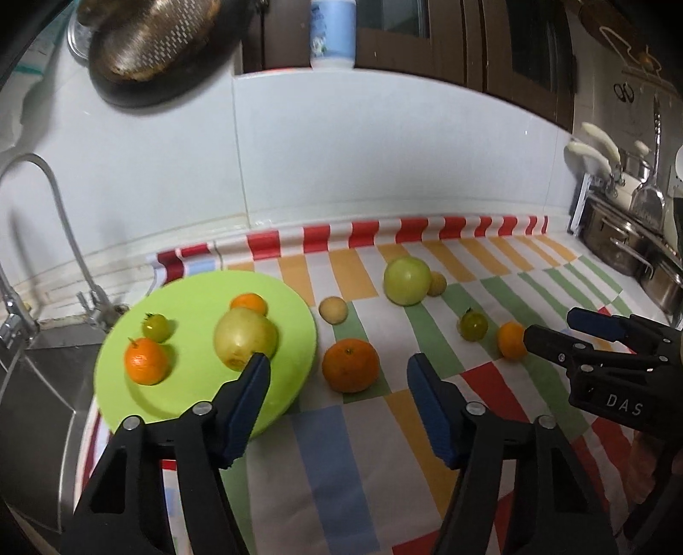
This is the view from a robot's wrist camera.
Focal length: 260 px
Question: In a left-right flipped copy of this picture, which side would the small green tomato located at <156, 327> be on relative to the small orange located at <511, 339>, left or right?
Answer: right

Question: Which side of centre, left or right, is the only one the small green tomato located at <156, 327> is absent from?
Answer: right

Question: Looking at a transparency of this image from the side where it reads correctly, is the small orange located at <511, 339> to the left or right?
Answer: right

